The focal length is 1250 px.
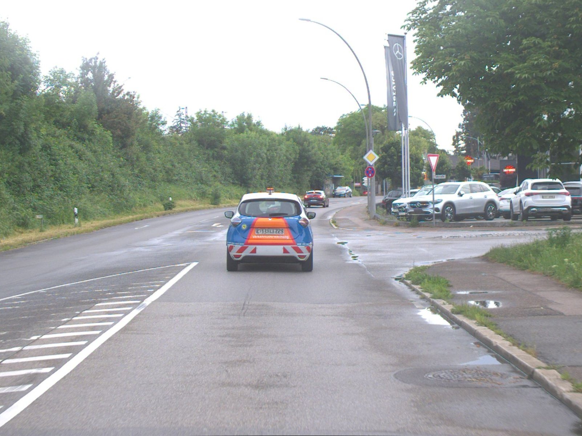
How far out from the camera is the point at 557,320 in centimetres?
1389

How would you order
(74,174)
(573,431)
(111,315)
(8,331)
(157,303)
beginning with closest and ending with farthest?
(573,431) → (8,331) → (111,315) → (157,303) → (74,174)

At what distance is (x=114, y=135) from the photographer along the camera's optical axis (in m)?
77.1

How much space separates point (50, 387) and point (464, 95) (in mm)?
21829

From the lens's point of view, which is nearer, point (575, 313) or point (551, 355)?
point (551, 355)

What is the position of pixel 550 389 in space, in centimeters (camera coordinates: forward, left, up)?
(968, -202, -132)

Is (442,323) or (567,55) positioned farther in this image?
(567,55)

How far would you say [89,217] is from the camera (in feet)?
184

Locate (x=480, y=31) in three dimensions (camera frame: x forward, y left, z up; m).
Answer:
(25.80, -3.92, 3.85)

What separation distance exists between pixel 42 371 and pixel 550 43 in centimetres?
1839

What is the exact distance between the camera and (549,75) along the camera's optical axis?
25692 mm

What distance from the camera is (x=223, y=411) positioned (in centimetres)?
867

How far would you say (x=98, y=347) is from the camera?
12212mm

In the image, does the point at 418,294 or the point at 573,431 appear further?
the point at 418,294

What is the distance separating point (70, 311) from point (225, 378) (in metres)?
6.12

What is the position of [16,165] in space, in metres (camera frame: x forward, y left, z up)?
(54.39, 11.98, 2.27)

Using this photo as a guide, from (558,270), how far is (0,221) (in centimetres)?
2875

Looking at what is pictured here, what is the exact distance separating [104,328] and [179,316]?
1.62 m

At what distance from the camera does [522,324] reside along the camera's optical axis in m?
13.4

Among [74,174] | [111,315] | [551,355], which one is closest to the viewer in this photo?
[551,355]

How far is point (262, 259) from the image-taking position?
2356cm

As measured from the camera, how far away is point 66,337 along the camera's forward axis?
1303cm

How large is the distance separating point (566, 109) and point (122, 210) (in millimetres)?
46738
